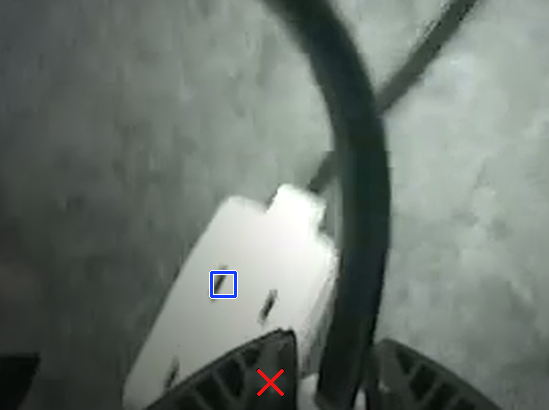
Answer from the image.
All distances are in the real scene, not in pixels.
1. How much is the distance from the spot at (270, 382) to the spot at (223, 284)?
3.6 inches
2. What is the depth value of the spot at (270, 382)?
4.6 inches
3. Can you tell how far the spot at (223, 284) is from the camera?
8.2 inches
